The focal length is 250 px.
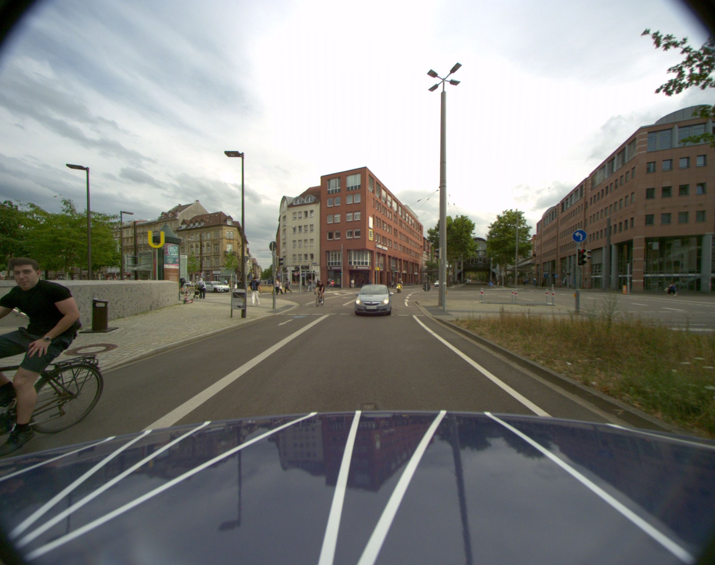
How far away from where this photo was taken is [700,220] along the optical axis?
28747 mm

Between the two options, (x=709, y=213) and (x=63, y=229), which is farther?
(x=709, y=213)

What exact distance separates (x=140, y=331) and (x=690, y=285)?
51240 mm

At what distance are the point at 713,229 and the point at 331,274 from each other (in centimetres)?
5223

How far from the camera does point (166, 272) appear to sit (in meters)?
16.9

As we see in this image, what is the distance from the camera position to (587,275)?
45.5 metres

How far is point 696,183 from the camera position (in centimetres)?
2881

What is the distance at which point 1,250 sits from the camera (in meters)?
21.3

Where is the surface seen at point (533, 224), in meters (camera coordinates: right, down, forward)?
(42.46, -14.73, 61.06)

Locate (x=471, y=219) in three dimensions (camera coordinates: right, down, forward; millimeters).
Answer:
(23004, -13474, 51198)

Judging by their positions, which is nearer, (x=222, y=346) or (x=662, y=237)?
(x=222, y=346)

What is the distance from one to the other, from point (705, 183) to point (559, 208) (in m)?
33.9

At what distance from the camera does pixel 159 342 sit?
22.6 feet

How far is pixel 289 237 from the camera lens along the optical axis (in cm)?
5319

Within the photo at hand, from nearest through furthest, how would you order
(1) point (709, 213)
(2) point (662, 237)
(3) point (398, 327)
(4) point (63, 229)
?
1. (3) point (398, 327)
2. (4) point (63, 229)
3. (1) point (709, 213)
4. (2) point (662, 237)

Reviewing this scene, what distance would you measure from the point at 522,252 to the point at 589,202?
1466cm

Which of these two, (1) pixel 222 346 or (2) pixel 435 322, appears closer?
(1) pixel 222 346

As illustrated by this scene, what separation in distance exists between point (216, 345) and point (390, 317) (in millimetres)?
6160

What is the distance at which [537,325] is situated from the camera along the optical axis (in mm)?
6826

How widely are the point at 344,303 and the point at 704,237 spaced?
4239 cm

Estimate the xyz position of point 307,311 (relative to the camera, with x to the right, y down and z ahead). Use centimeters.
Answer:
(-304, 153, 1492)

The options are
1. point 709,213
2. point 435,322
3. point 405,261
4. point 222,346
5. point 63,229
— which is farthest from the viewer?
point 405,261

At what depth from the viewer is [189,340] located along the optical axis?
24.1 feet
